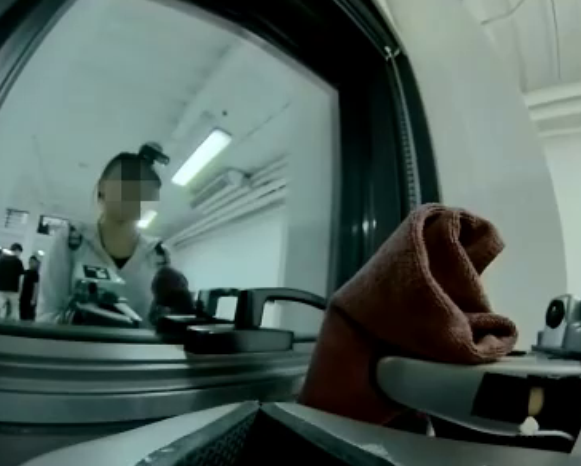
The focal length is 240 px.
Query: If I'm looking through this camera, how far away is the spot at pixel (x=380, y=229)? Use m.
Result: approx. 0.50 meters
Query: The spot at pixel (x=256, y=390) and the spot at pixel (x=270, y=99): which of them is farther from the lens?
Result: the spot at pixel (x=270, y=99)
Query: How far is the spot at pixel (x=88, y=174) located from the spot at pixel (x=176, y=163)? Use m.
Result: approx. 1.53 meters
